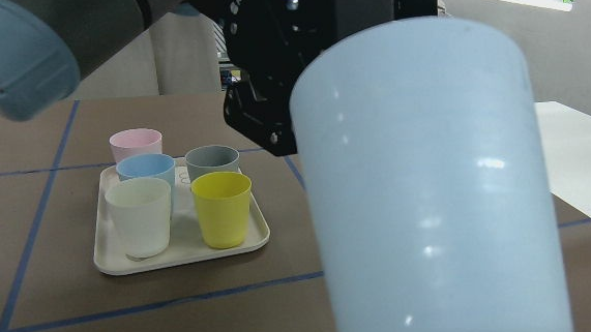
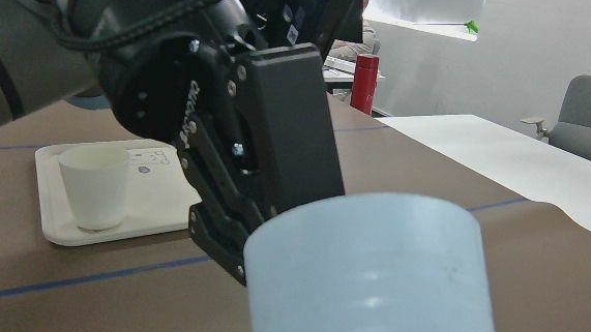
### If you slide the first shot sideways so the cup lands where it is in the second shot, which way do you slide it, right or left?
left

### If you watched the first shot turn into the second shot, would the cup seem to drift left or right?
left

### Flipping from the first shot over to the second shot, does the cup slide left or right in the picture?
left

